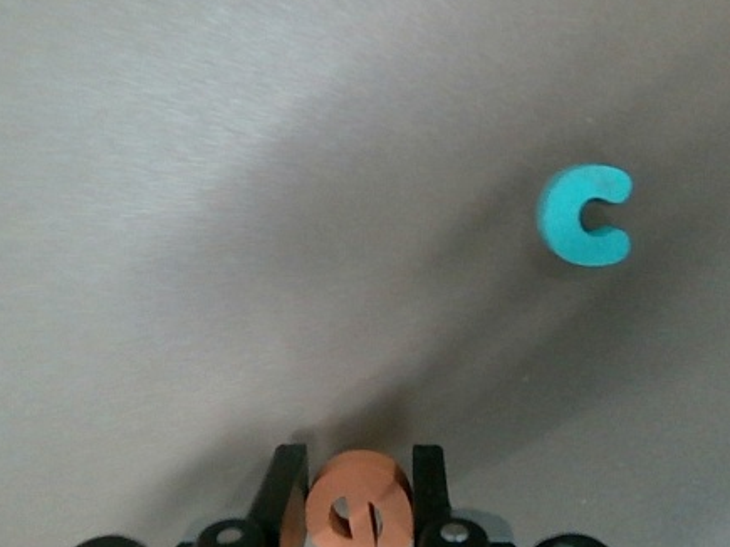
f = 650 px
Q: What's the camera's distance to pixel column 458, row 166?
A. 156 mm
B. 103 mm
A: A. 156 mm
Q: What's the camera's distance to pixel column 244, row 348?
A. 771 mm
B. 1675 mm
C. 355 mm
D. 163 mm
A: D. 163 mm
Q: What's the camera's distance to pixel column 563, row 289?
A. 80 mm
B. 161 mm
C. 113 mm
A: B. 161 mm
